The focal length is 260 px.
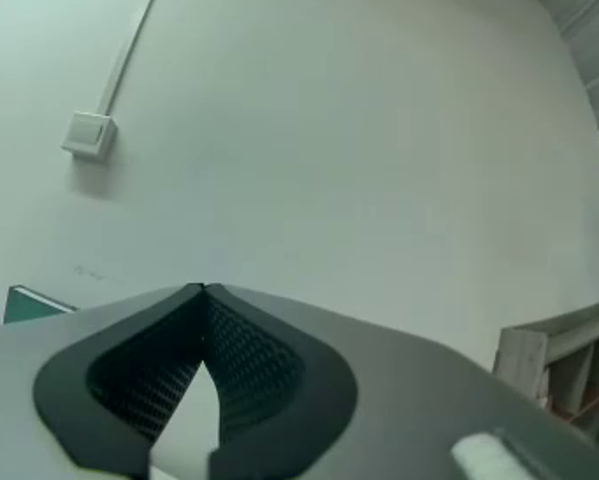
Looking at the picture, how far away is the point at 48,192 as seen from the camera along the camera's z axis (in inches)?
14.68

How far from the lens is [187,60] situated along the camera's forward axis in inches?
17.90

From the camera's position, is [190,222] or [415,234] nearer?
[190,222]

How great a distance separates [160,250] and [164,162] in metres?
0.169

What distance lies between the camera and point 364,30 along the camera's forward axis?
1.927 ft

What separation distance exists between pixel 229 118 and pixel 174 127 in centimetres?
11.4

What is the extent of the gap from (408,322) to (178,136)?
0.596 metres

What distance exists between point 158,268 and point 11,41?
79.0 cm

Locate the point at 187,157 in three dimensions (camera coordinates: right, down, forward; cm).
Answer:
(-21.0, -15.2, 45.6)

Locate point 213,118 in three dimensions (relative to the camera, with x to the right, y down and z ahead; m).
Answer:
(-0.164, -0.239, 0.471)

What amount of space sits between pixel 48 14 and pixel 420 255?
3.786 feet

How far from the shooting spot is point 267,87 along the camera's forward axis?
1.659ft

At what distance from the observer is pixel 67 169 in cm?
38.4

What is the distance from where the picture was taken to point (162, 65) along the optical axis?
439 mm

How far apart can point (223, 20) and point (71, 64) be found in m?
0.408

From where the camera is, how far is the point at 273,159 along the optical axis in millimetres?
504

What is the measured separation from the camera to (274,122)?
19.95 inches

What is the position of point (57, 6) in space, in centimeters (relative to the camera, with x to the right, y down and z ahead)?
(-65.5, -63.6, 33.8)

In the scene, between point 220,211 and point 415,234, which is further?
point 415,234

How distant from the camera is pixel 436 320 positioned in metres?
0.594

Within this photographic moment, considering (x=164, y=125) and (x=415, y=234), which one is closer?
(x=164, y=125)
